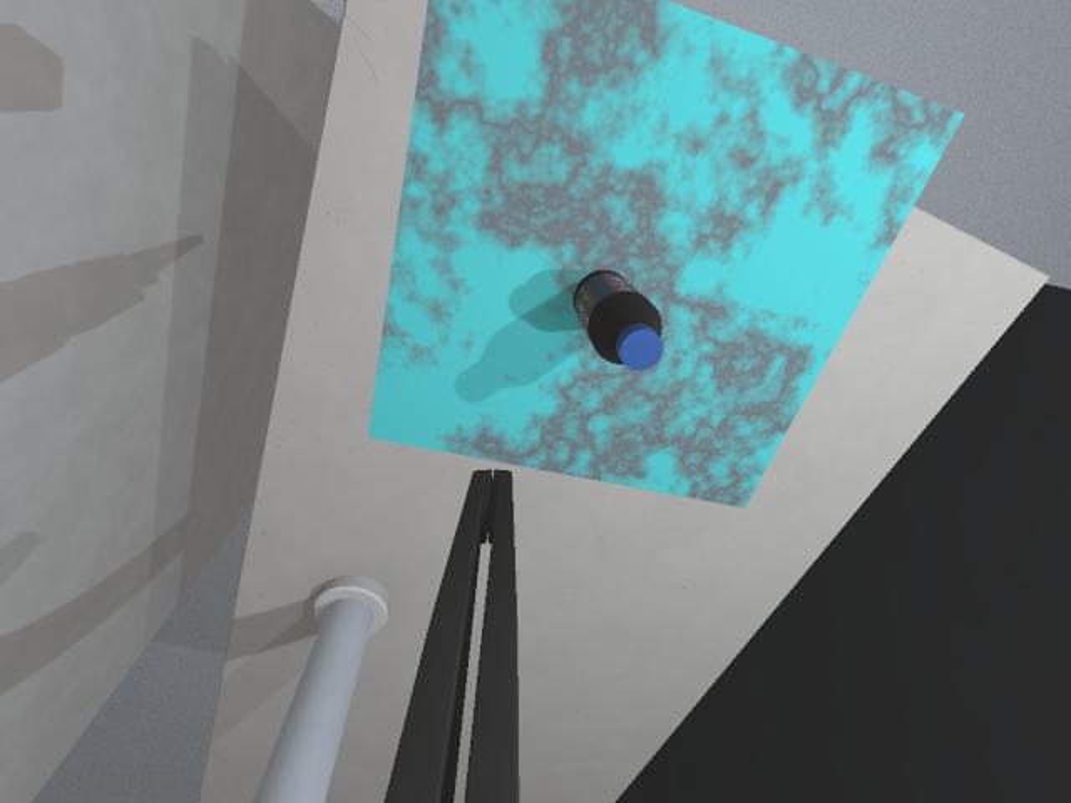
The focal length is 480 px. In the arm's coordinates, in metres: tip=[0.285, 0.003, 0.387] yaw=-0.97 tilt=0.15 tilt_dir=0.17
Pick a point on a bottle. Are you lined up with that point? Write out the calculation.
Bottle: at (620, 320)
Where the gripper would land: (497, 282)
Offset right in the image ~ 0.088 m
Offset up in the image ~ -0.002 m
Image right, in the arm's axes = (cos(yaw), sin(yaw)) = (cos(-0.97), sin(-0.97)) = (0.565, -0.825)
Image up, in the arm's axes = (-sin(yaw), cos(yaw)) = (0.825, 0.565)
Move = offset right * image right + offset up * image up = 0.088 * (0.565, -0.825) + (-0.002) * (0.825, 0.565) = (0.048, -0.074) m
Goal = tip + move = (0.285, 0.003) + (0.048, -0.074) = (0.333, -0.071) m
Length of the move = sqrt(0.048**2 + (-0.074)**2) = 0.088 m
Lined up (within 0.02 m)? 0.088 >= 0.02, so no
